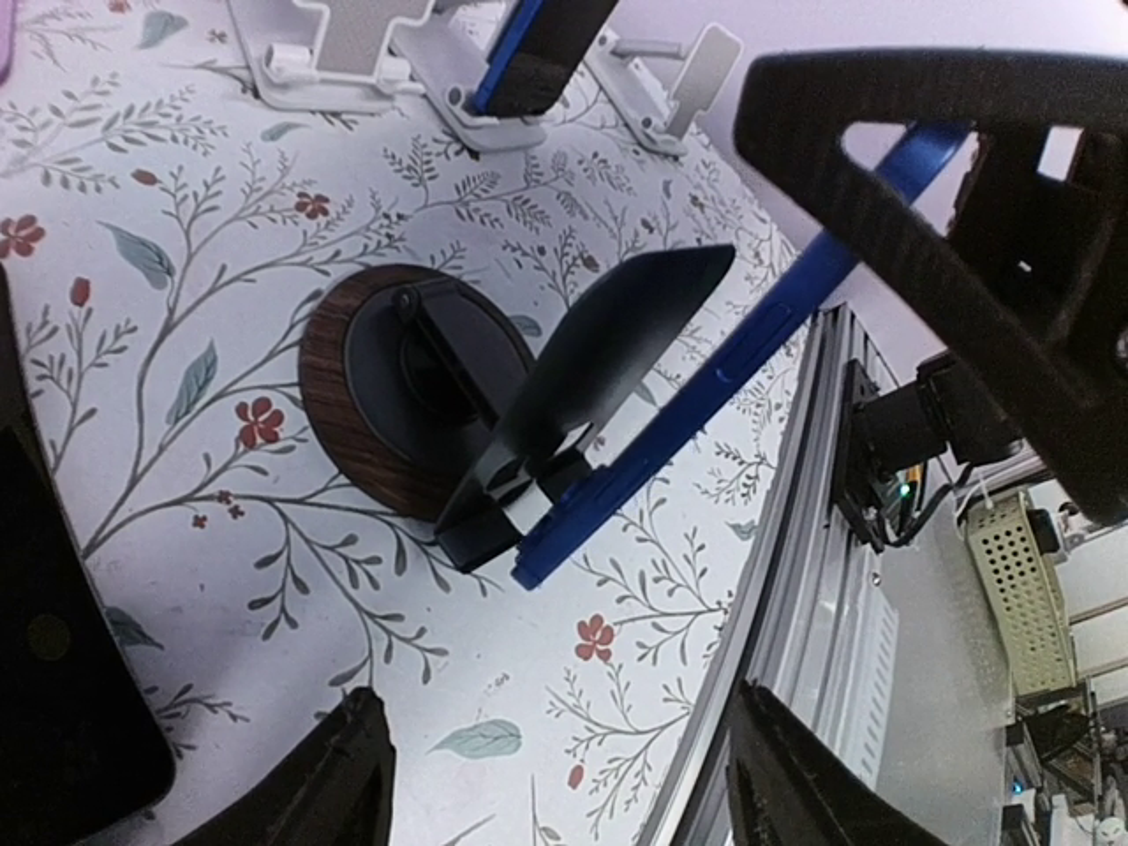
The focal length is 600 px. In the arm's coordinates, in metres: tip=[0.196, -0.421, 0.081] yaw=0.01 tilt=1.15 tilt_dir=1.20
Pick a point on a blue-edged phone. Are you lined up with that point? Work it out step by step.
Blue-edged phone: at (926, 148)
Where the gripper would land if lowered straight down: (381, 722)
Offset right in the picture ≈ -0.006 m, ignoring height (the point only appears right of the landing spot because of the viewpoint)
Offset up in the picture ≈ 0.060 m
Picture right, in the arm's axes = (cos(yaw), sin(yaw)) = (cos(0.01), sin(0.01)) = (1.000, 0.010)
Picture up, in the arm's axes = (-sin(yaw), cos(yaw)) = (-0.010, 1.000)
Move = offset right · picture right + offset up · picture up = -0.006 · (1.000, 0.010) + 0.060 · (-0.010, 1.000) = (-0.007, 0.060) m
New position = tip + move = (0.196, -0.421) + (-0.007, 0.060) = (0.189, -0.361) m
Distance to move = √((-0.007)² + 0.060²) = 0.060 m
Lined up (within 0.02 m)? 0.060 ≥ 0.02, so no
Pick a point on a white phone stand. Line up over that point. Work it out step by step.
White phone stand: at (656, 118)
Where the gripper would land if lowered straight down: (381, 722)
Offset right in the picture ≈ 0.126 m
Offset up in the picture ≈ 0.385 m
Picture right, in the arm's axes = (cos(yaw), sin(yaw)) = (cos(0.01), sin(0.01)) = (1.000, 0.010)
Picture up, in the arm's axes = (-sin(yaw), cos(yaw)) = (-0.010, 1.000)
Move = offset right · picture right + offset up · picture up = 0.126 · (1.000, 0.010) + 0.385 · (-0.010, 1.000) = (0.122, 0.386) m
New position = tip + move = (0.196, -0.421) + (0.122, 0.386) = (0.318, -0.035) m
Distance to move = √(0.122² + 0.386²) = 0.405 m
Lined up before moving (within 0.02 m)? 0.405 ≥ 0.02, so no
